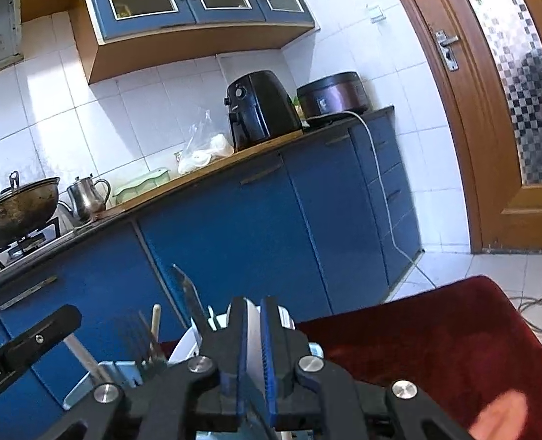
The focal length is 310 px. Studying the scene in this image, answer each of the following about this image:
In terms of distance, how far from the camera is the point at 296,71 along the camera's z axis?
1.60 m

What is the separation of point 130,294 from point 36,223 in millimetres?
354

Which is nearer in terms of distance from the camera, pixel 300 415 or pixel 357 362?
pixel 300 415

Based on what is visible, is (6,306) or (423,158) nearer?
(6,306)

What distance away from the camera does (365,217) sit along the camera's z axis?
1.15 m

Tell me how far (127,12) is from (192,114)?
1.821ft

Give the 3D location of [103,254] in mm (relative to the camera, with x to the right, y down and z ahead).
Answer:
(-353, 71, 571)

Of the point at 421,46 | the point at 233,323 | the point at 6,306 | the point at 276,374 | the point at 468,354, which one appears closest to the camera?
the point at 276,374

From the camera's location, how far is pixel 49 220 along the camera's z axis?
0.71 meters

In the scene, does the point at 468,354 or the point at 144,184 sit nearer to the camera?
the point at 468,354

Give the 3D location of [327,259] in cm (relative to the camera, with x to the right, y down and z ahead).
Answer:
(19.2, 13.1, 100.8)

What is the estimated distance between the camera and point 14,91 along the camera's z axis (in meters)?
0.77

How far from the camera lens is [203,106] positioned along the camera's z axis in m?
1.28

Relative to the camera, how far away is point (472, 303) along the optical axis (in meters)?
0.30

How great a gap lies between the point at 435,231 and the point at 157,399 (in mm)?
1619

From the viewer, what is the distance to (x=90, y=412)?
52 mm

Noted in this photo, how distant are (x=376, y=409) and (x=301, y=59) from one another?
1.76 m

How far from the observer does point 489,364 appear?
8.38 inches

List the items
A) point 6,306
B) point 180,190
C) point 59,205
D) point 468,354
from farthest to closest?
1. point 59,205
2. point 180,190
3. point 6,306
4. point 468,354

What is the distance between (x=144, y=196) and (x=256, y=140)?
1.989 feet

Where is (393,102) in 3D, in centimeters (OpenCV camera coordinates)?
(59.3, -56.0, 129.9)

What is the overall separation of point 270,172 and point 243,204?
132mm

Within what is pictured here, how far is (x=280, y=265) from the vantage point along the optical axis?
2.869 feet
